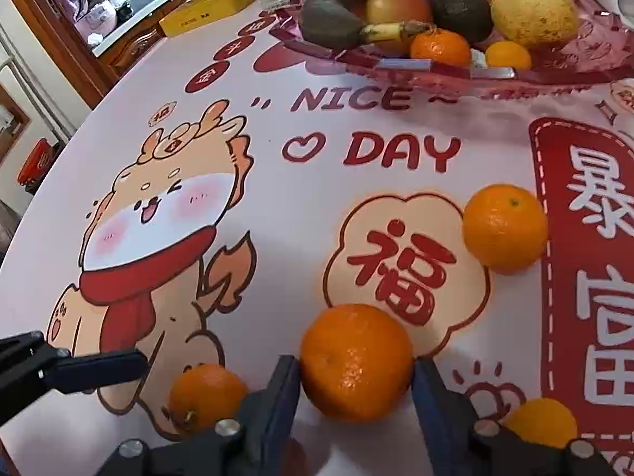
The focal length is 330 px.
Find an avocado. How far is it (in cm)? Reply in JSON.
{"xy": [461, 9], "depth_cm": 19.5}
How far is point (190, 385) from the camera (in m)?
0.120
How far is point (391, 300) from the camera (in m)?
0.154
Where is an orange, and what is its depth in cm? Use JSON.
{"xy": [355, 353], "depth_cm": 10.8}
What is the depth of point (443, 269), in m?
0.155
